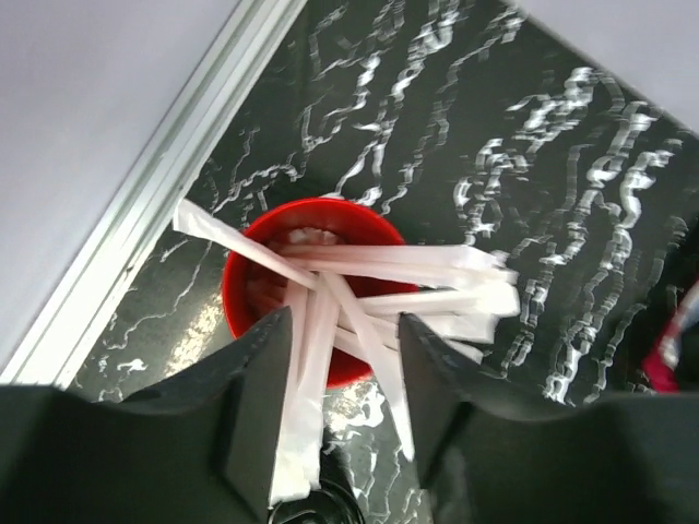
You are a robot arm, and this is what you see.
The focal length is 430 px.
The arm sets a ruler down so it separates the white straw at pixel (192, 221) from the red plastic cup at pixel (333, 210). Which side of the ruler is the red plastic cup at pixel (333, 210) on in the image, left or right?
Right.
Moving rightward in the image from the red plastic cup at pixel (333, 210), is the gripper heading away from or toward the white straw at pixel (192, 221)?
Away from.
